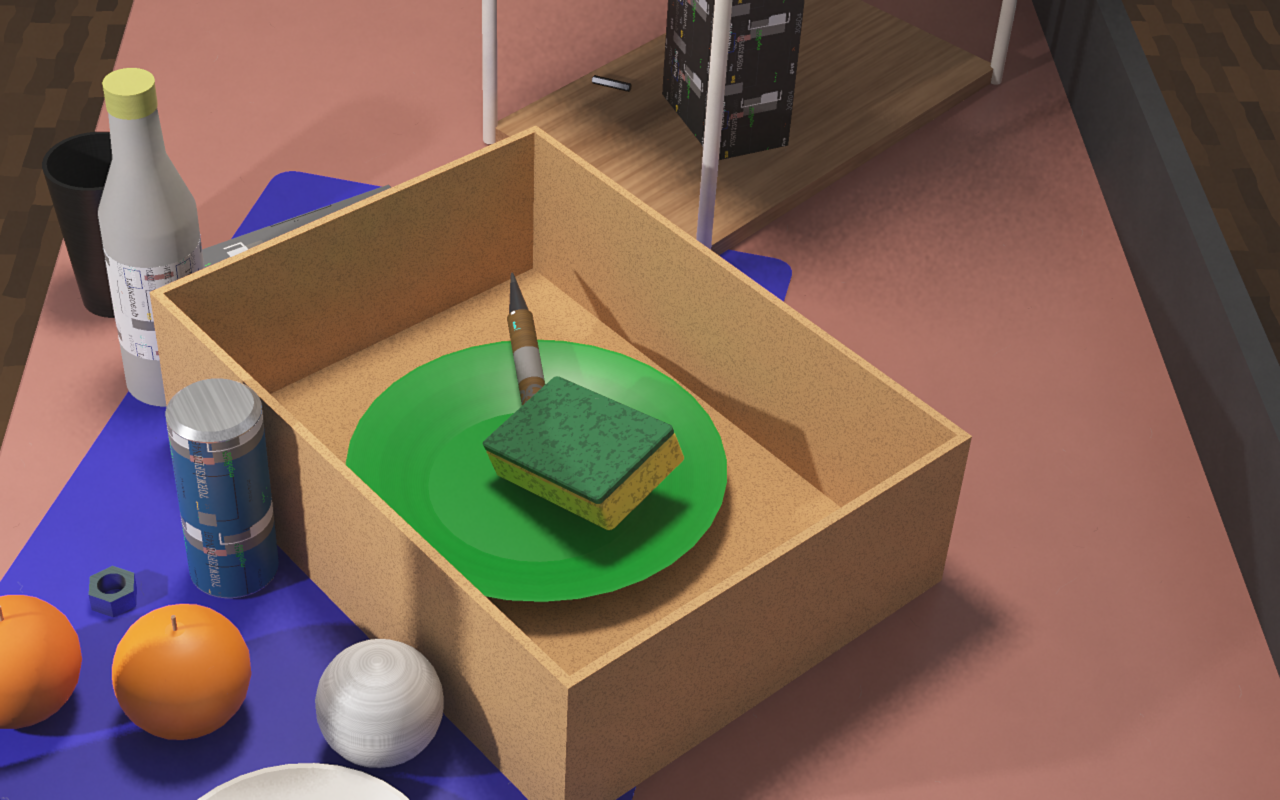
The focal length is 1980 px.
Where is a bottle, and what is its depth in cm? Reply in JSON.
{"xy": [143, 225], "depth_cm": 121.0}
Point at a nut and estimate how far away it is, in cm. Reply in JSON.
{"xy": [112, 582], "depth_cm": 117.7}
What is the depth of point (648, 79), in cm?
160.3
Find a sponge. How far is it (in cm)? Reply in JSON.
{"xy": [584, 451], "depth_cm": 120.2}
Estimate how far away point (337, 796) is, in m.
1.056
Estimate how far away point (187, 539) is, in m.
1.157
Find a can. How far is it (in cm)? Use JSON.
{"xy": [223, 487], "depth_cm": 111.5}
